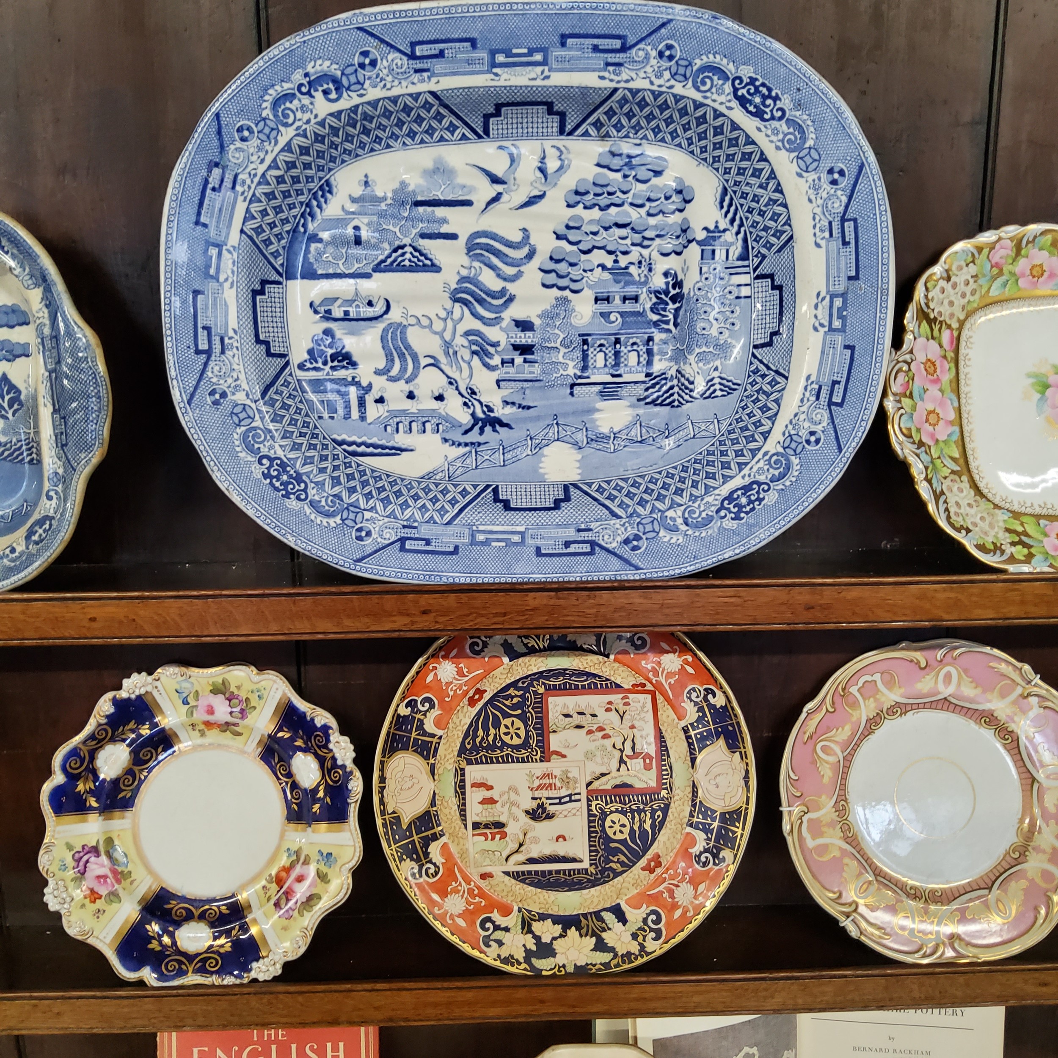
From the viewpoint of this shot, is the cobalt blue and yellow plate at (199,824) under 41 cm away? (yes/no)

No.

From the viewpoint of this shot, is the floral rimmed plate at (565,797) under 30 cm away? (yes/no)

No.

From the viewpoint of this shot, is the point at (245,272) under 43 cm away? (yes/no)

No.

